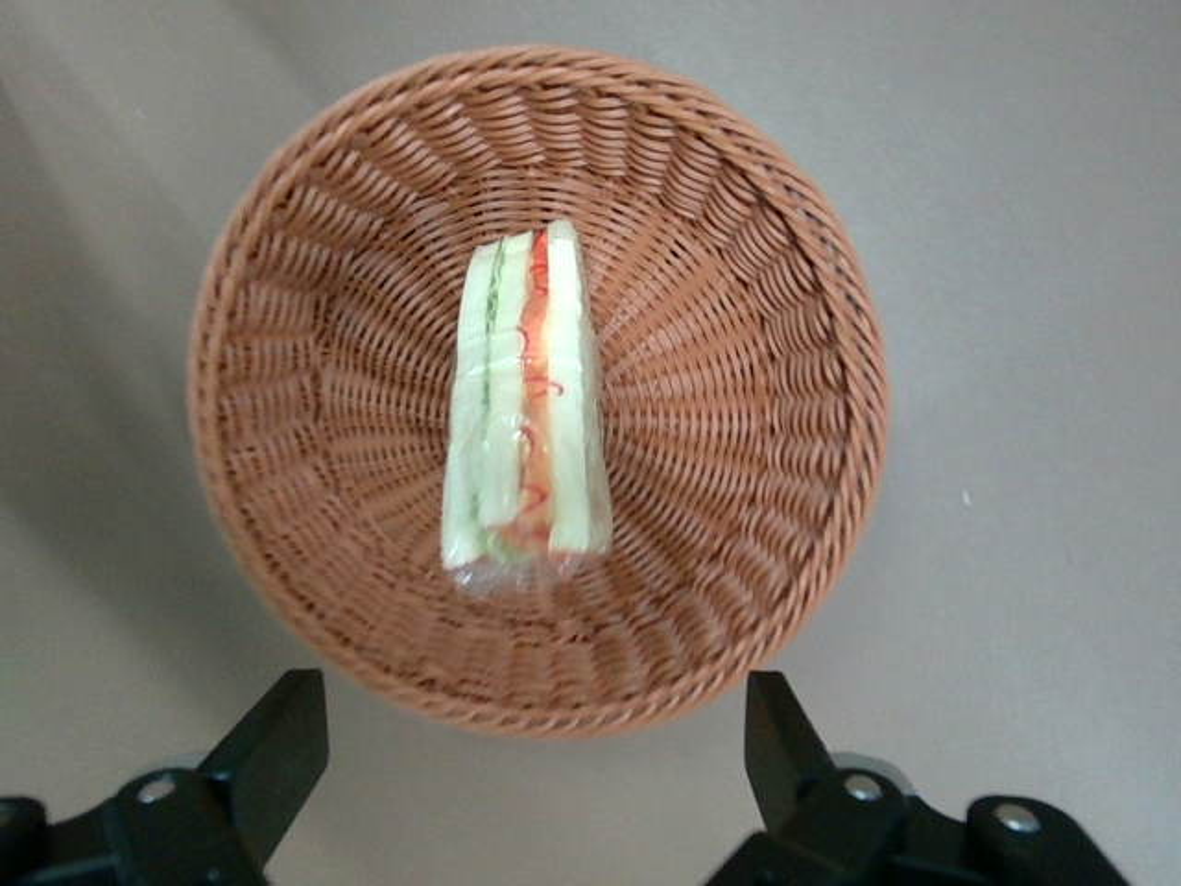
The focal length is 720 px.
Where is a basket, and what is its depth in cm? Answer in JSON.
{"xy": [739, 370], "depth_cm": 32.7}
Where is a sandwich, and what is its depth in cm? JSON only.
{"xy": [526, 416], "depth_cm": 25.4}
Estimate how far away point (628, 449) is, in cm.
33.7
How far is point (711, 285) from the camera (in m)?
0.32
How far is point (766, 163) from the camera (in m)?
0.27
